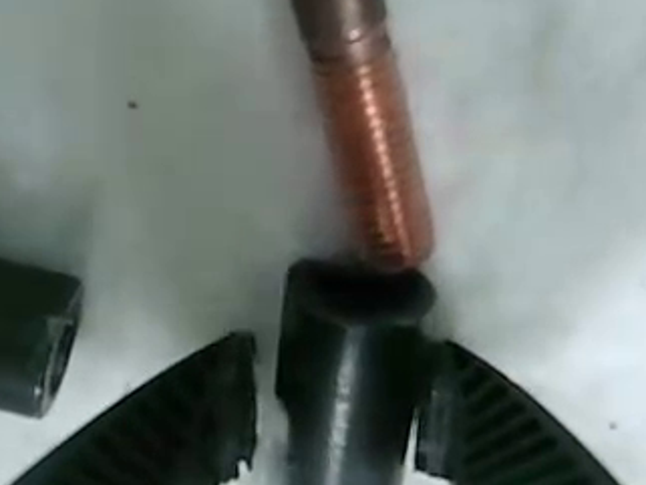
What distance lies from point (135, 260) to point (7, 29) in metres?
0.031

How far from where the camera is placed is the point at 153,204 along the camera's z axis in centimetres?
10.9

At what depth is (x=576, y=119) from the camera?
10.5cm

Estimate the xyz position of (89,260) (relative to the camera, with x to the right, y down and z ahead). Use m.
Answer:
(-0.029, 0.002, 0.112)

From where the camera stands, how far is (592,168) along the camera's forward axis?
0.351ft

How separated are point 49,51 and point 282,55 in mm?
26

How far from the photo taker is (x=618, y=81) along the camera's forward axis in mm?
103

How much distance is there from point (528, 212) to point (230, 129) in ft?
0.121

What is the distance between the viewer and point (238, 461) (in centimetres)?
11.8

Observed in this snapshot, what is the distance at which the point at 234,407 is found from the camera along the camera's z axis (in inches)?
4.42

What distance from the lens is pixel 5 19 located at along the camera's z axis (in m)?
0.098

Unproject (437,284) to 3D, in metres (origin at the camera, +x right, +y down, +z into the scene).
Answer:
(0.014, 0.005, 0.115)

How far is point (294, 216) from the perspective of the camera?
110 mm

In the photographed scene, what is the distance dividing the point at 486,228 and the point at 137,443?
48 millimetres

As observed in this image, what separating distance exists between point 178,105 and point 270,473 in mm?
52

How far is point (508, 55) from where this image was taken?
4.00 inches

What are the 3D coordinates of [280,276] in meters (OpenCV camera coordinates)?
(-0.005, 0.004, 0.115)
